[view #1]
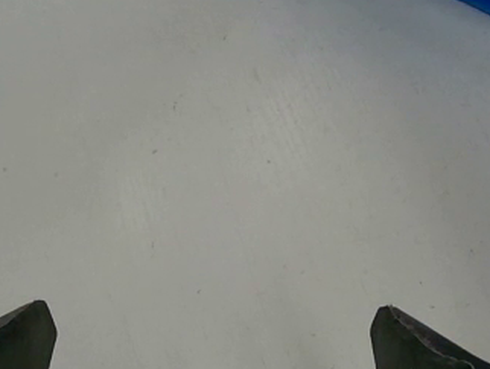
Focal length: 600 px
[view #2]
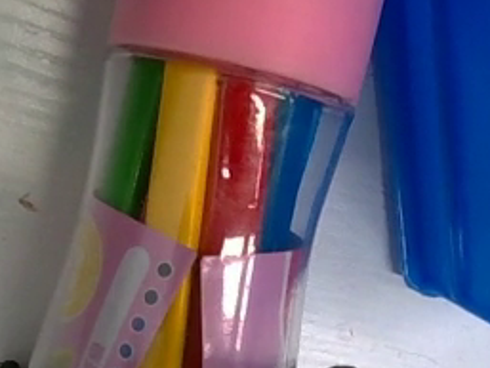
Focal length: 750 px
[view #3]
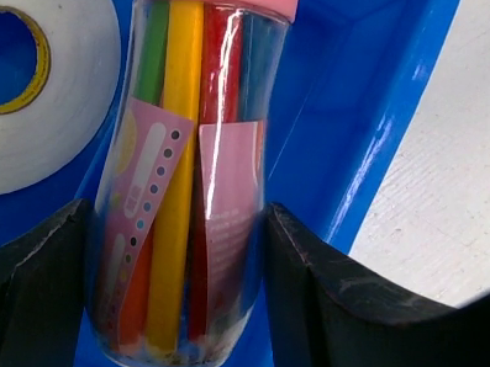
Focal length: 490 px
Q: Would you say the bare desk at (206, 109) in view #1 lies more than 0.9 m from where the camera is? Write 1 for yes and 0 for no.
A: 0
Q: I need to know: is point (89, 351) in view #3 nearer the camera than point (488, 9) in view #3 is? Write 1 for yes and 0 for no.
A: 1
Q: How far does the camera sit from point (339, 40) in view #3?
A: 0.240 m.
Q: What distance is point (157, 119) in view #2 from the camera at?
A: 0.117 m.
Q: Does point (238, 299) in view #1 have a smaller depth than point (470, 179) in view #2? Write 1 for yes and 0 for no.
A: 0
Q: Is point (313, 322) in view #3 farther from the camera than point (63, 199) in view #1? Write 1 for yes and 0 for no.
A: 0
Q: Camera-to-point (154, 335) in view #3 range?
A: 0.120 m.
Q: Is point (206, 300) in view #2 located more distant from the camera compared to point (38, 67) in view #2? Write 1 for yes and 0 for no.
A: 0
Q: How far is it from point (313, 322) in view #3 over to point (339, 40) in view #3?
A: 0.188 m.
